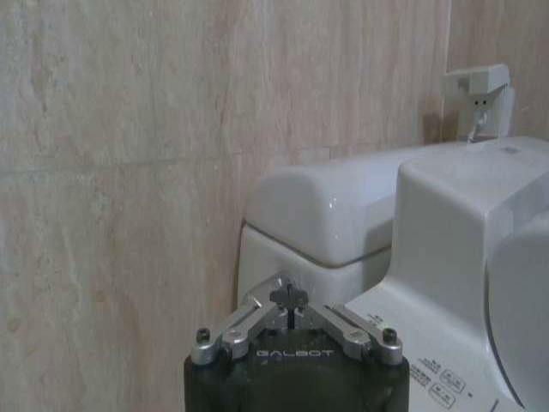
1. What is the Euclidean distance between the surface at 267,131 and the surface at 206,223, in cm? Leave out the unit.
13.3
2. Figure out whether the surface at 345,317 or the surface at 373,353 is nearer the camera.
surface at 373,353
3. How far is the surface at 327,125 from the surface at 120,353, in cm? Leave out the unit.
38.8
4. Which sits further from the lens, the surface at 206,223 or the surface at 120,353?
surface at 206,223
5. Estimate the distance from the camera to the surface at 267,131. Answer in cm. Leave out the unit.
40.3
